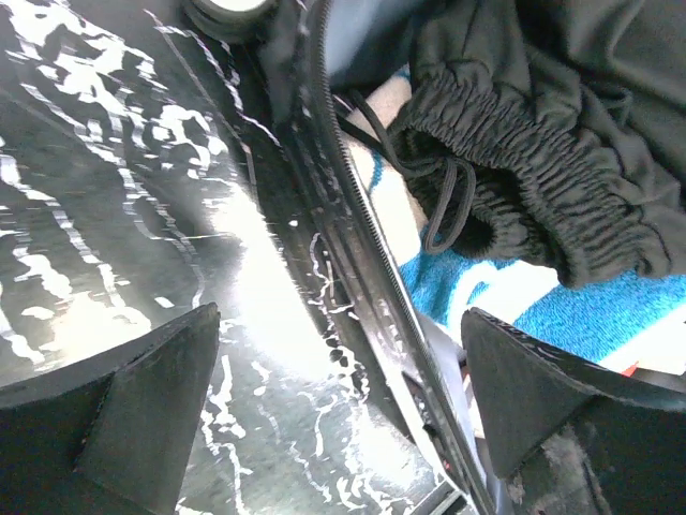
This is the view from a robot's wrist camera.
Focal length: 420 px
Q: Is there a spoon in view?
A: No, there is no spoon in view.
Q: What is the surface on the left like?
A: It is a shiny, dark, marble-patterned surface with white veins.
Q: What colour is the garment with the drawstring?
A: Black
Q: Tell me the distance from the viewpoint to the blue-and-white striped cloth seen at 483,290.
A: Approximately 9.2 inches
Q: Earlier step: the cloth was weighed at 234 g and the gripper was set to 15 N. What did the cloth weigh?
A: The cloth weighed 234 g.
